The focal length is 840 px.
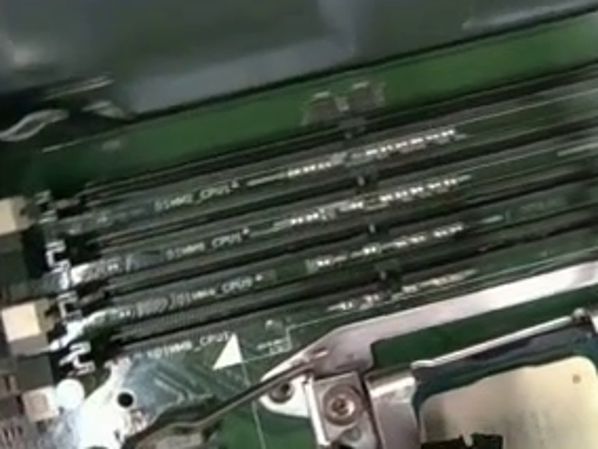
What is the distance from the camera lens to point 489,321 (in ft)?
0.583

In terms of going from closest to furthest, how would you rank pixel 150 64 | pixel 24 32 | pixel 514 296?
1. pixel 24 32
2. pixel 150 64
3. pixel 514 296

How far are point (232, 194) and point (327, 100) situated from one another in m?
0.028

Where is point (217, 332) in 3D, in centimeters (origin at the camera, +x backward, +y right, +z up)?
(-18.4, -1.7, -2.2)

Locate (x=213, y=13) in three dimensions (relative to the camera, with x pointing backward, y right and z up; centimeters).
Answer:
(-11.2, -1.1, 2.8)

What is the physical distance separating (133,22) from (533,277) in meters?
0.105

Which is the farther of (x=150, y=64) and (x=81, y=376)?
(x=81, y=376)

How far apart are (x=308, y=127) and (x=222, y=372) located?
5.5 cm

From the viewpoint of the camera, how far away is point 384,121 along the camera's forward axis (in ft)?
0.581

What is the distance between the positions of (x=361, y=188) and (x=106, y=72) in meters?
0.061

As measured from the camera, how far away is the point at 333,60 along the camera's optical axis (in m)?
0.174

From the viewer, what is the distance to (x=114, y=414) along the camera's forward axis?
0.615ft

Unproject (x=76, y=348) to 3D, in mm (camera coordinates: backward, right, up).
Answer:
(-175, -43, -24)

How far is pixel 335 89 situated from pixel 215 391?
69 millimetres

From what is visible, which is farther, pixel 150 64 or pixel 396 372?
pixel 396 372

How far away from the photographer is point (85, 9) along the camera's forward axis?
0.323 feet

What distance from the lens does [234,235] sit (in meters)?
0.182

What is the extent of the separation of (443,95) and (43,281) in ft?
0.292

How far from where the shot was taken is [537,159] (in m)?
0.175

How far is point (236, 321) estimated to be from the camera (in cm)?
18.4

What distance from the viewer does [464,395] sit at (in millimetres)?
174

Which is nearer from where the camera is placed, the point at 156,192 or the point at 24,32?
the point at 24,32

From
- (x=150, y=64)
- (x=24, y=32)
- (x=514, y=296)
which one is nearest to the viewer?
(x=24, y=32)
